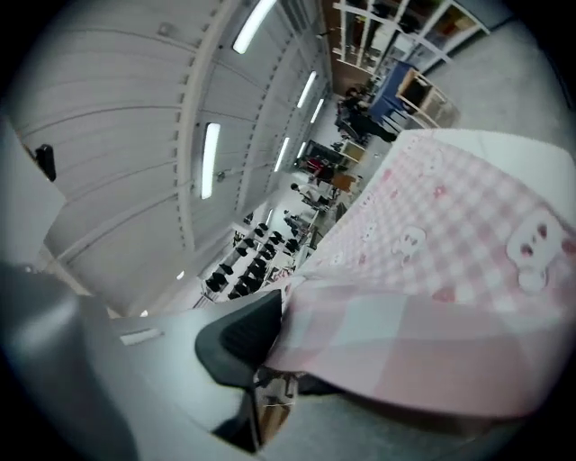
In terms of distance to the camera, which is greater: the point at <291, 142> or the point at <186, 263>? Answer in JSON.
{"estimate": "point at <291, 142>"}

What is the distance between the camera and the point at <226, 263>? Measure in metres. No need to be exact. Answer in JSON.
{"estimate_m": 2.4}

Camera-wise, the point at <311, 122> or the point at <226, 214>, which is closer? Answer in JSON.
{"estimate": "point at <226, 214>"}

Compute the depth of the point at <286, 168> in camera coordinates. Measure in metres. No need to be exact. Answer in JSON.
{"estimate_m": 5.1}

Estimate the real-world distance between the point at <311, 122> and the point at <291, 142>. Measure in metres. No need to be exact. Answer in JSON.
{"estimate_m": 1.2}

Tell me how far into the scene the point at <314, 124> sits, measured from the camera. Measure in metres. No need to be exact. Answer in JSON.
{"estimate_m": 4.7}

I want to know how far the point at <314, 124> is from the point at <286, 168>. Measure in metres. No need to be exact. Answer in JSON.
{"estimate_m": 2.2}

